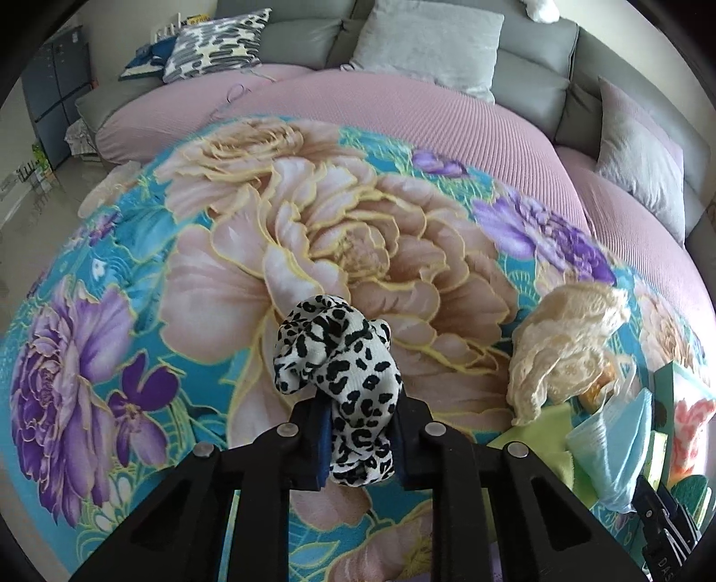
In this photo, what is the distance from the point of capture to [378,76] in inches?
18.62

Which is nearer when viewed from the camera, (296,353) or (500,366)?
(296,353)

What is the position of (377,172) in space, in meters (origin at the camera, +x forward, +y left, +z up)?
(0.243, -0.020, 0.132)

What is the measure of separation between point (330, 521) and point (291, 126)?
397mm

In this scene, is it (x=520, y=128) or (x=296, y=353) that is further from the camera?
(x=520, y=128)

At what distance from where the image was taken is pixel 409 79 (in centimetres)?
47.4

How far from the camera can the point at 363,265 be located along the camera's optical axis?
0.184 metres

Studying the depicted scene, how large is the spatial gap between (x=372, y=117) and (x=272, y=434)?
419mm

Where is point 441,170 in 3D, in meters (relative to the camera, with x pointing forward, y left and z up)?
(0.262, -0.092, 0.150)

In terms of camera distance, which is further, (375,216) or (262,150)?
(262,150)

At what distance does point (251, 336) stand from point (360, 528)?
0.125m

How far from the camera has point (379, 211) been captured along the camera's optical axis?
0.702ft

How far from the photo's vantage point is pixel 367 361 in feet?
0.302

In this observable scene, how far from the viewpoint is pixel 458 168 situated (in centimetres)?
27.2

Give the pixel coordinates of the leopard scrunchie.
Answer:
[336,358]

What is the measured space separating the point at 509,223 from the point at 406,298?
150 millimetres

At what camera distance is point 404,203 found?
22.3 centimetres

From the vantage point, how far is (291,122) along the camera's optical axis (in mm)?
302
